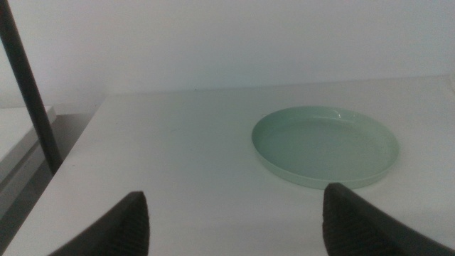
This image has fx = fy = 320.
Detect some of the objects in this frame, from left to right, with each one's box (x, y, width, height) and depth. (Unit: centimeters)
1. black metal pole: [0, 0, 62, 175]; 35.0 cm
2. green round tray: [252, 106, 147, 83]; 43.6 cm

